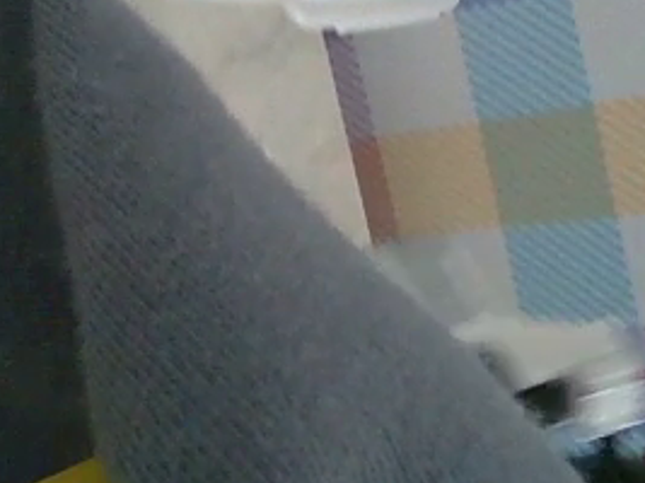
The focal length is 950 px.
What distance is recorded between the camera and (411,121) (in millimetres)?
778

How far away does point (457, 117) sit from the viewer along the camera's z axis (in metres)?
0.759

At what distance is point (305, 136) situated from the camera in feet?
2.183

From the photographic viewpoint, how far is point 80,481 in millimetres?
80

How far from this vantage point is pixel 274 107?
632 millimetres

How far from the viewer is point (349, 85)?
790mm

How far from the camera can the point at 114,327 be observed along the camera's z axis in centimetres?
6.8

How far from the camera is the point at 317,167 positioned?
0.676 metres
